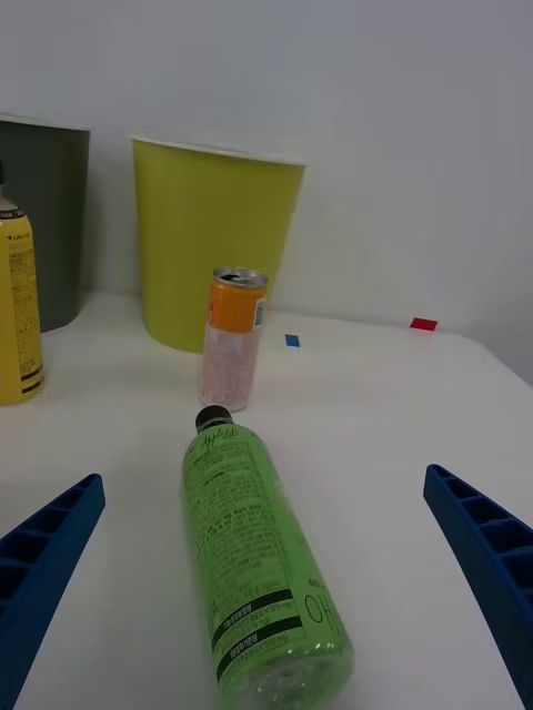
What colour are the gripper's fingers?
The gripper's fingers are dark blue.
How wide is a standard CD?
A standard CD is 12 centimetres in diameter.
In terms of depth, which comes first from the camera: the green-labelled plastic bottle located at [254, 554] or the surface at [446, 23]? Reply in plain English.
In the depth comparison of the green-labelled plastic bottle located at [254, 554] and the surface at [446, 23], the closer one is the green-labelled plastic bottle located at [254, 554].
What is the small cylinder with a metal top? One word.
Can
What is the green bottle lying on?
The green bottle is lying on a white surface.
